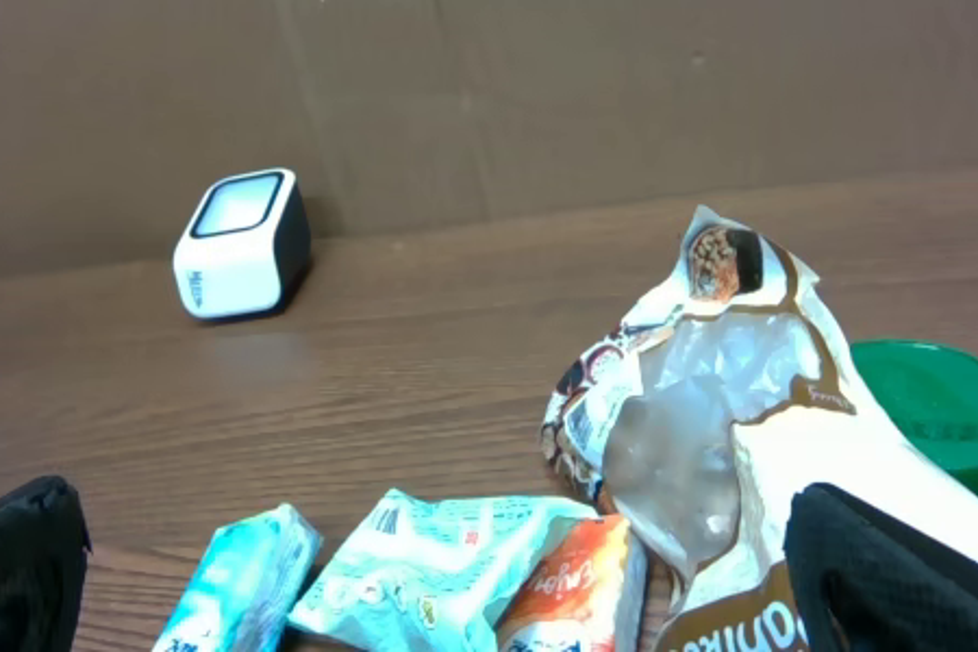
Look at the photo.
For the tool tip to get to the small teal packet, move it 0.081 m left, 0.165 m down and 0.147 m forward.
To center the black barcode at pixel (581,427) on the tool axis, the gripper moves 0.055 m right and 0.125 m down.
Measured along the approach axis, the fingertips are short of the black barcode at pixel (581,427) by 0.180 m.
